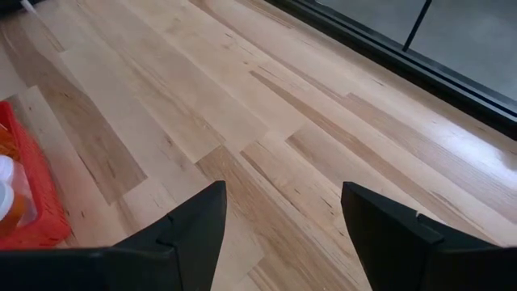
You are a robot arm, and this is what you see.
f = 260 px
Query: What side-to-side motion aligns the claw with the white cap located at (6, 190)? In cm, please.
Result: Left: 21.1cm.
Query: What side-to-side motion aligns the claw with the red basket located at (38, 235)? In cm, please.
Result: Left: 18.6cm.
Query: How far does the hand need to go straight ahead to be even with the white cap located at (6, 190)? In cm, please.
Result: 8.0cm.
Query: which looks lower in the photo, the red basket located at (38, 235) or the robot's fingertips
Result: The red basket located at (38, 235).
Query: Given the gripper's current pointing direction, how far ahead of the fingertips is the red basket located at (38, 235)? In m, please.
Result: 0.067m.
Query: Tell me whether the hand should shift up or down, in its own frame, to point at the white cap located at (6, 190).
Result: Down.
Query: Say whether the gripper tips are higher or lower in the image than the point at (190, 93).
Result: Lower.
